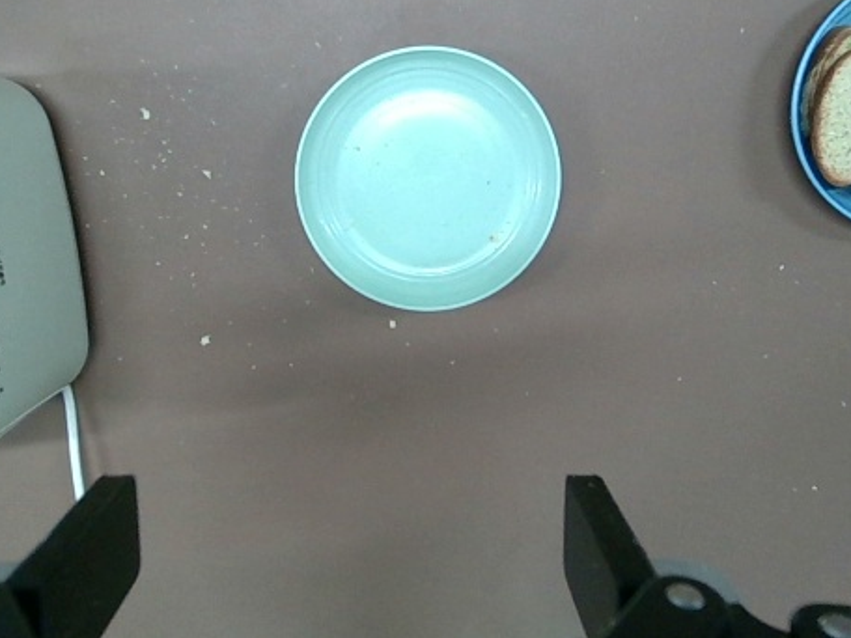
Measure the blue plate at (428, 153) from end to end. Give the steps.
True span ≈ 19.6 cm
Edges: (309, 237), (545, 120)
Apparent span = √((545 − 309)² + (237 − 120)²) = 263 px
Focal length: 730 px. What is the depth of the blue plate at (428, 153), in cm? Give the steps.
Distance = focal length × true span ÷ apparent span = 730 × 19.6 ÷ 263 = 54.4 cm
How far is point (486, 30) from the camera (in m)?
0.543
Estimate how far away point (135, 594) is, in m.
0.610
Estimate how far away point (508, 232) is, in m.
0.554
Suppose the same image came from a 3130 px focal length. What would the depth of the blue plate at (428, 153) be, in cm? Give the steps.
Distance = focal length × true span ÷ apparent span = 3130 × 19.6 ÷ 263 = 233.3 cm
